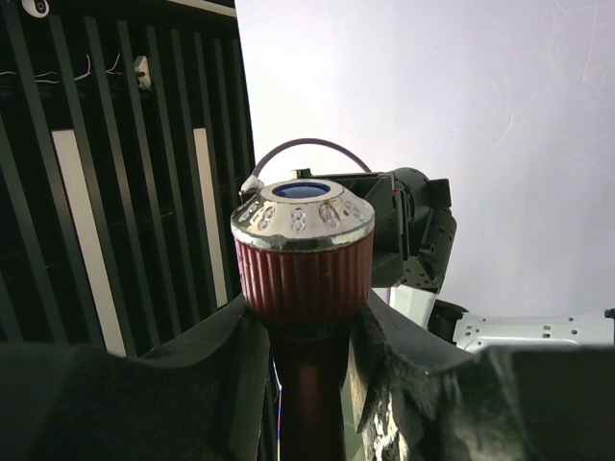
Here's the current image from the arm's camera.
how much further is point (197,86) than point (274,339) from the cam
Approximately 201.2 centimetres.
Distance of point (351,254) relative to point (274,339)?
Approximately 3.5 centimetres.
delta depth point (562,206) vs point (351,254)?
Approximately 55.3 centimetres.
